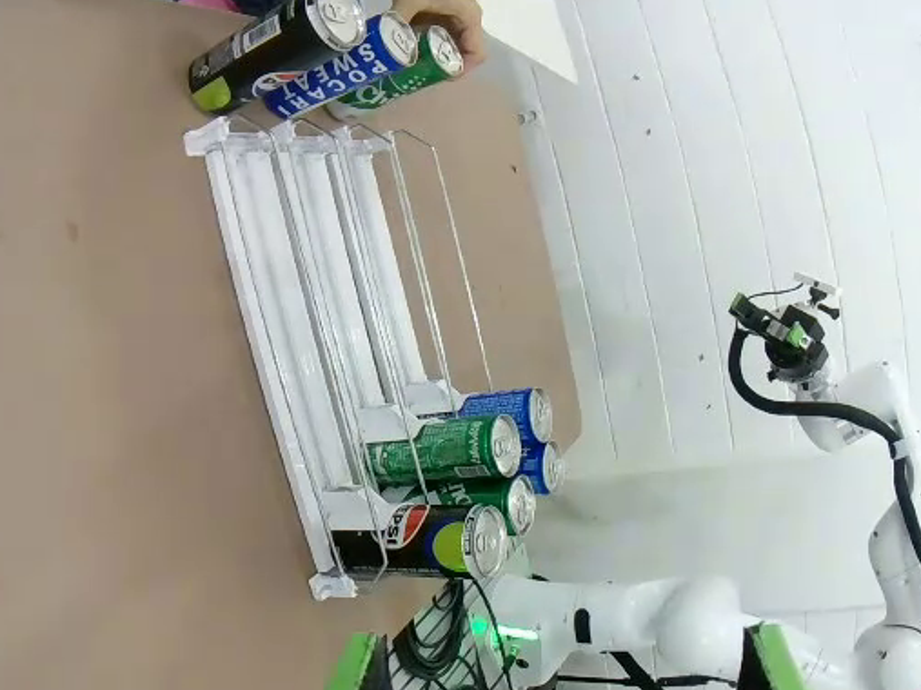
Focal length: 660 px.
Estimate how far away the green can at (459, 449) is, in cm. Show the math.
True size ≈ 13.0 cm
Endpoints: (370, 458), (520, 444)
Size in the image = sqrt((520 - 370)^2 + (458 - 444)^2) = 151 px
Depth = focal length * true size / size in the image = 660 * 13.0 / 151 = 56.8 cm
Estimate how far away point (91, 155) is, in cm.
35.4
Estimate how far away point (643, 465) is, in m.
2.017
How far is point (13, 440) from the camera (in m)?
0.309
